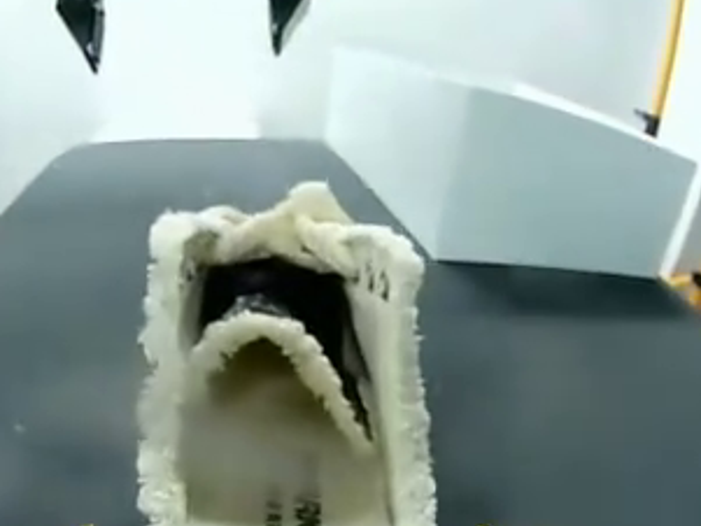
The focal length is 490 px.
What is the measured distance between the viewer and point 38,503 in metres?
0.143

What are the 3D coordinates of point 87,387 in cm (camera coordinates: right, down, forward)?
(-12.5, 5.5, 20.5)

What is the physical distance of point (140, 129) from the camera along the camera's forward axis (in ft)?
4.218

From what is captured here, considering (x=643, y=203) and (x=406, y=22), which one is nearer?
(x=643, y=203)

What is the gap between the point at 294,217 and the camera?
0.209 m

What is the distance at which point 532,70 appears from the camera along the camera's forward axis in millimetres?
1544

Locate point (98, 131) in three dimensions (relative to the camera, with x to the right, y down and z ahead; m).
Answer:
(-0.736, -0.434, 1.326)

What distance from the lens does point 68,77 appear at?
4.014ft

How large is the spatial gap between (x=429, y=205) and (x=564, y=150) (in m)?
0.124

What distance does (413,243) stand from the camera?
41.0 centimetres

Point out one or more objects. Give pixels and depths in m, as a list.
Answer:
- raised tongue [264, 331]: 0.139 m

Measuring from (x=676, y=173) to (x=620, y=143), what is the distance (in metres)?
0.095

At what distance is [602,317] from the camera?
1.169 ft

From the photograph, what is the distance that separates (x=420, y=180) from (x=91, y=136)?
4.176 feet

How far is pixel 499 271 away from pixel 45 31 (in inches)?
55.96

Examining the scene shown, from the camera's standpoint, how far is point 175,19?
49.24 inches

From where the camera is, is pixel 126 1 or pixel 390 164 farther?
pixel 126 1

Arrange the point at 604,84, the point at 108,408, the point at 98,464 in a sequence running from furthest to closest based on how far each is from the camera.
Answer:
the point at 604,84, the point at 108,408, the point at 98,464
